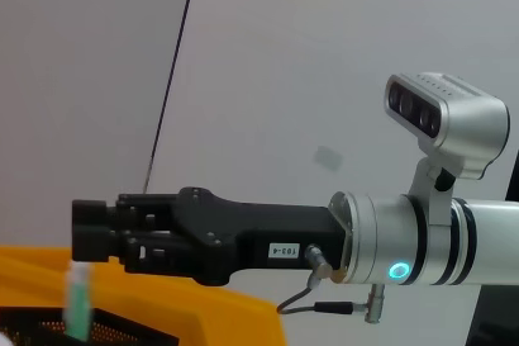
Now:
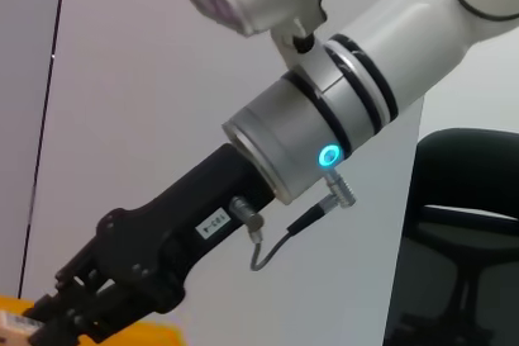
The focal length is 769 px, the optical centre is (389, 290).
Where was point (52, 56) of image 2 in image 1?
[180, 40]
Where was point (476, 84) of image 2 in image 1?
out of view
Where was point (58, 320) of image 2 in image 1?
moved
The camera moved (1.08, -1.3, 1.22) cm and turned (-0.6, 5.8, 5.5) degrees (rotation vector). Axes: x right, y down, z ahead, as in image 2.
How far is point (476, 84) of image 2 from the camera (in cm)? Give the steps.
Match in image 1: out of view, so can't triangulate
Depth ≈ 236.9 cm
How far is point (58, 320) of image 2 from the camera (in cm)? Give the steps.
Match in image 1: it moved, so can't triangulate
Depth ≈ 45.4 cm
